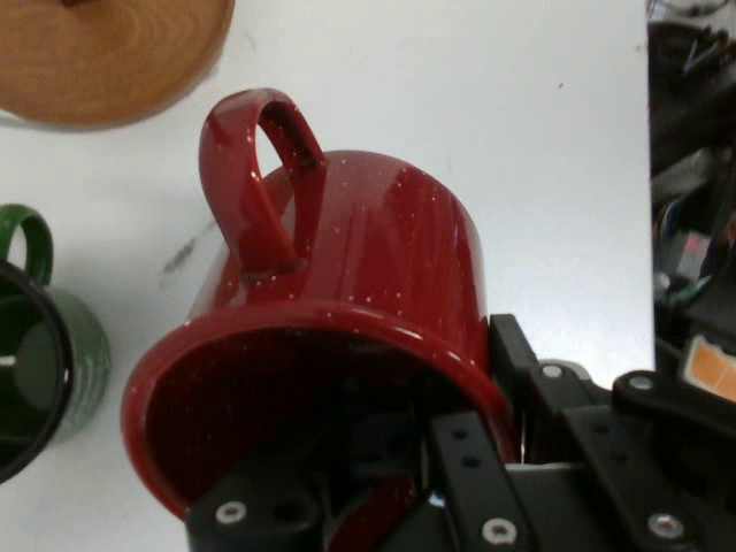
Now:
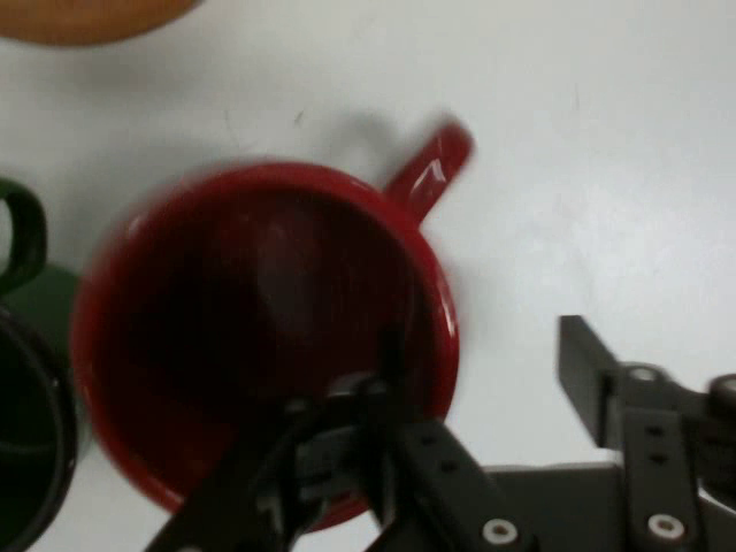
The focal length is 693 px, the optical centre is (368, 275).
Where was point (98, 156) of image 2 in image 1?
[94, 207]
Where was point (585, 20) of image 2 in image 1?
[452, 111]
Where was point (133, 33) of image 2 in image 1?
[127, 118]
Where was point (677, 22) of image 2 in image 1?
[518, 112]
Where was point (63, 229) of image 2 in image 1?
[63, 262]
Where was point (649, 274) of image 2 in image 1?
[516, 290]
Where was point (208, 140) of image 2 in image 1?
[179, 195]
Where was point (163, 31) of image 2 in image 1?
[149, 119]
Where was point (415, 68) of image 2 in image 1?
[333, 143]
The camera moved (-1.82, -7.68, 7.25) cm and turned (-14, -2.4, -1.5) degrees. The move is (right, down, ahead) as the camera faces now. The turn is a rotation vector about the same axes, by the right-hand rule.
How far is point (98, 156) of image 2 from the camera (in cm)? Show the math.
Match in image 1: (94, 207)
Lens distortion: small
With the camera's turn undone = (94, 207) rotated by (14, 2.4, 1.5) degrees = (117, 23)
Parallax in y = 23 − 156 = -133 px
Pixels from centre = 23 − 275 = -252 px
Depth = (focal length × move down − pixels from centre × move ahead) / parallax = (693 × (-7.68) − (-252) × 7.25) / (-133) = (-5322.24 − (-1827)) / (-133) = -3495.24 / (-133) = 26.3 cm
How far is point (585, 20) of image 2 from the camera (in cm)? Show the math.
Match in image 1: (452, 111)
Lens distortion: small
With the camera's turn undone = (452, 111) rotated by (14, 2.4, 1.5) degrees = (498, -82)
Parallax in y = -82 − 20 = -102 px
Pixels from centre = -82 − 275 = -357 px
Depth = (focal length × move down − pixels from centre × move ahead) / parallax = (693 × (-7.68) − (-357) × 7.25) / (-102) = (-5322.24 − (-2588.25)) / (-102) = -2733.99 / (-102) = 26.8 cm
